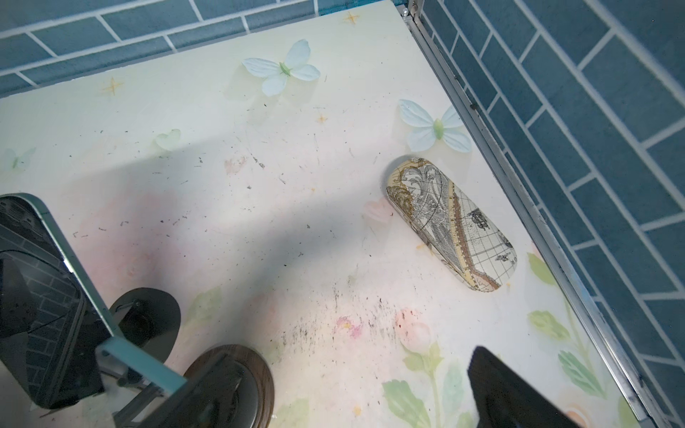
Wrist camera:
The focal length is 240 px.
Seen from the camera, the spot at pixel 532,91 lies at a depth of 301 millimeters.
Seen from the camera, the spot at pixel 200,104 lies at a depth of 346 millimeters.
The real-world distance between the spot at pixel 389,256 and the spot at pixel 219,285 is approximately 192 millimeters.
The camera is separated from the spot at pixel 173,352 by 247 millimeters.
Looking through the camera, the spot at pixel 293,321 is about 256 millimeters away.
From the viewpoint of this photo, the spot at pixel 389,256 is 277 millimeters away.
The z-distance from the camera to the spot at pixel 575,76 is 251 millimeters.
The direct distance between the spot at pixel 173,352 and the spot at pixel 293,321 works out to 124 millimeters.
